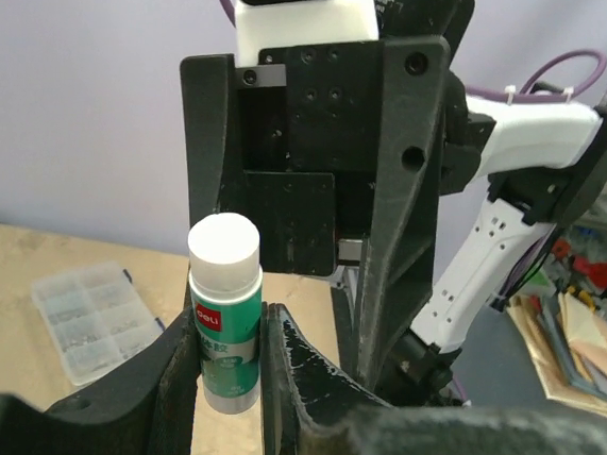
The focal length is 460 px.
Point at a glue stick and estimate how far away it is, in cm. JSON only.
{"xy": [225, 269], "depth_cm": 10.8}
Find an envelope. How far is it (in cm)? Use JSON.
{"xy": [604, 347], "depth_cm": 80.2}
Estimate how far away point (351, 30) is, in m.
0.18
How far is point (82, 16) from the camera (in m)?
0.67
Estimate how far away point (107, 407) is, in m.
0.07
